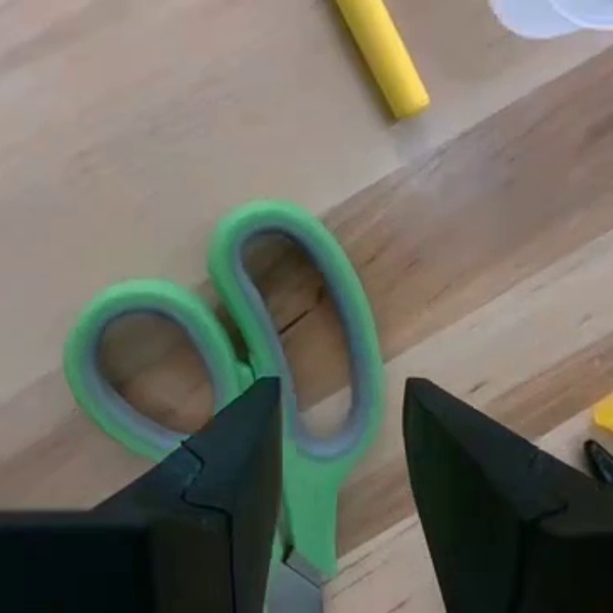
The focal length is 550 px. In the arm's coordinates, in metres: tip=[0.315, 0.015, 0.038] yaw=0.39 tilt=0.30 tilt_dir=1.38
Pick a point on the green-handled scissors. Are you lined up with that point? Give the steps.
Green-handled scissors: pixel (261, 356)
Where the gripper would land: (314, 369)
Offset right in the picture ≈ -0.014 m
Offset up in the picture ≈ 0.005 m
Picture right, in the arm's axes = (cos(yaw), sin(yaw)) = (cos(0.39), sin(0.39)) = (0.925, 0.380)
Picture up, in the arm's axes = (-sin(yaw), cos(yaw)) = (-0.380, 0.925)
Move = offset right * picture right + offset up * picture up = -0.014 * (0.925, 0.380) + 0.005 * (-0.380, 0.925) = (-0.015, -0.001) m
New position = tip + move = (0.315, 0.015) + (-0.015, -0.001) = (0.300, 0.014) m
Length of the move = sqrt((-0.015)^2 + (-0.001)^2) = 0.015 m
Lined up (within 0.02 m)? 0.015 < 0.02, so yes
